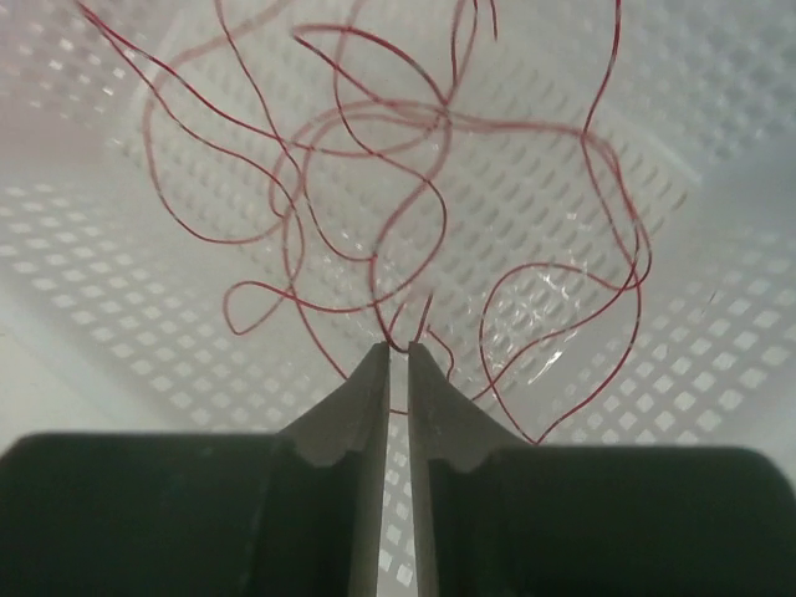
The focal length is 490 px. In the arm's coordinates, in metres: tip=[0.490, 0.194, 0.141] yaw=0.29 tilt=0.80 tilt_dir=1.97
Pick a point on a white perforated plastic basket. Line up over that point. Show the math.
White perforated plastic basket: pixel (108, 289)
Going straight down, the gripper lands at: (422, 319)
Gap right in the picture ≈ -0.132 m
Gap up in the picture ≈ 0.020 m
Picture right, in the arm's axes = (cos(yaw), sin(yaw)) = (cos(0.29), sin(0.29)) = (0.958, 0.286)
Picture up, in the arm's axes = (-sin(yaw), cos(yaw)) = (-0.286, 0.958)
Move = gap right × picture right + gap up × picture up = -0.132 × (0.958, 0.286) + 0.020 × (-0.286, 0.958) = (-0.132, -0.019) m
Target = tip + move = (0.490, 0.194) + (-0.132, -0.019) = (0.358, 0.175) m
Length of the move = √((-0.132)² + (-0.019)²) = 0.133 m
Lined up to begin with (within 0.02 m)? 0.133 ≥ 0.02, so no
